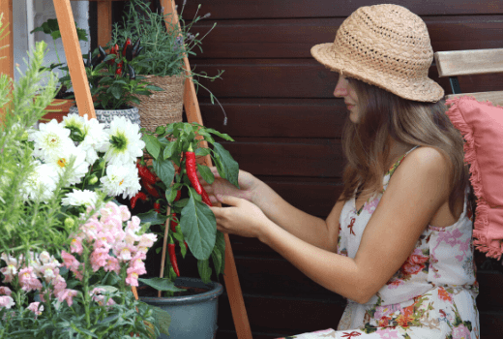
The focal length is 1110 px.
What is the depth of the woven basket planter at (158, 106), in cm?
245.9
